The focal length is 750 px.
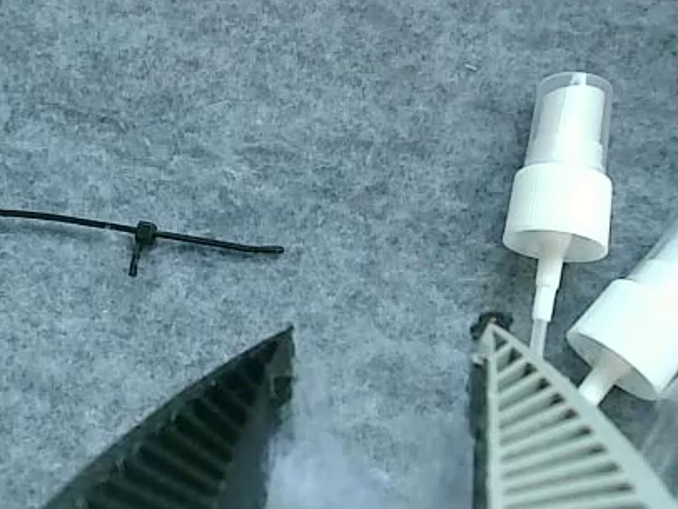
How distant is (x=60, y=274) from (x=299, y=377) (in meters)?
0.065

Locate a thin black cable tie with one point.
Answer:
(146, 234)

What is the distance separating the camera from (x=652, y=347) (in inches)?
6.32

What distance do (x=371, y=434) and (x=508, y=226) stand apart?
5.8 cm

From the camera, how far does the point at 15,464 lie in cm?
17.8

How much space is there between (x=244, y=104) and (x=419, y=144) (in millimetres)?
46

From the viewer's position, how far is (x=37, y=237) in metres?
0.189

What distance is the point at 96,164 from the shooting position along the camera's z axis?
19.2 centimetres

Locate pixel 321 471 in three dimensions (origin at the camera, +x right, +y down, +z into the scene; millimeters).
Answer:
(-4, 50, 175)

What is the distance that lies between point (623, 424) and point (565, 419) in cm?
7.5

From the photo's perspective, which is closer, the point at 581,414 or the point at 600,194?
the point at 581,414

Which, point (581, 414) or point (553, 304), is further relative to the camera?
point (553, 304)

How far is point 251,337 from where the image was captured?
0.182m

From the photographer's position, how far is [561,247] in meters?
0.168

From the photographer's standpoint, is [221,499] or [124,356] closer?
[221,499]

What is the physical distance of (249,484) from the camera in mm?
112

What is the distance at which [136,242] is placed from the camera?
185mm

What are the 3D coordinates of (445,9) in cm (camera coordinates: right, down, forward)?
(2.8, -6.4, 19.8)
